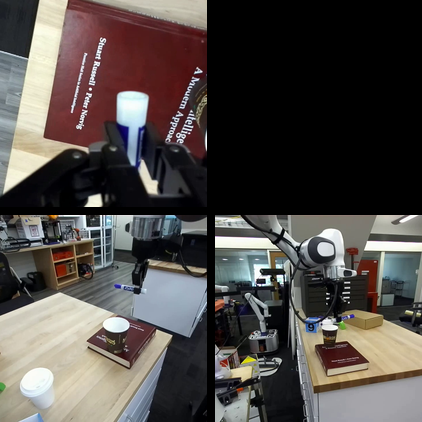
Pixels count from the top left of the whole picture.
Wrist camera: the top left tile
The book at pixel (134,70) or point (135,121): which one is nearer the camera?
point (135,121)

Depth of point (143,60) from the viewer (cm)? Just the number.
33.2

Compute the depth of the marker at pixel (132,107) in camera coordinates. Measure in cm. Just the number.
15.7

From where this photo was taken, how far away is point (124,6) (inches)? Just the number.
13.6

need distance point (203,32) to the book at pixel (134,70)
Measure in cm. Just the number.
9.2

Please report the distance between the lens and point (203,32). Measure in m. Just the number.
0.322

